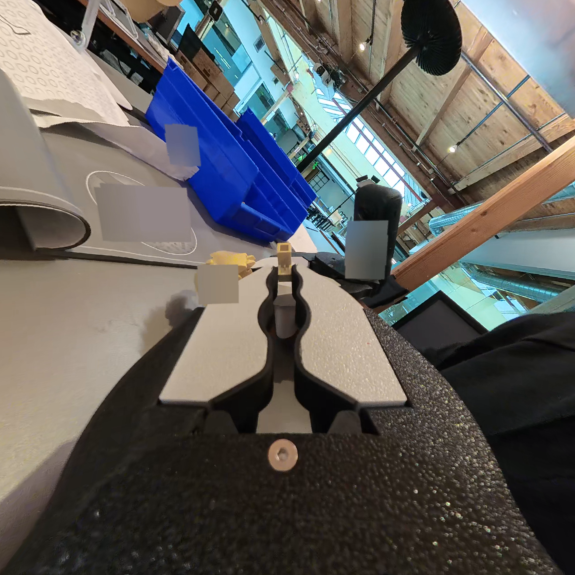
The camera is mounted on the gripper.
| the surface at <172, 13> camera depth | 212 centimeters |
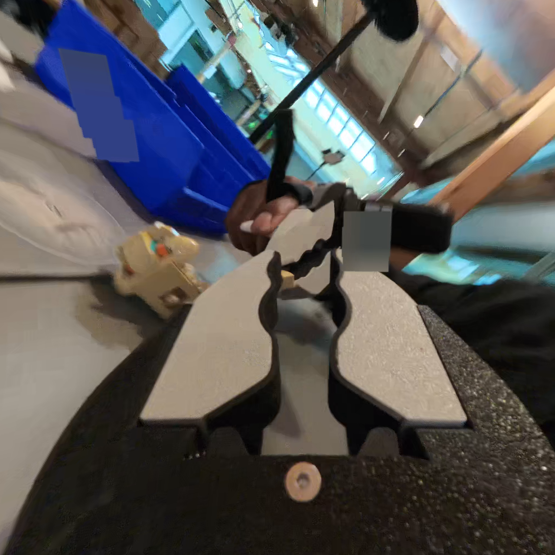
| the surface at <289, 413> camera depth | 27 centimeters |
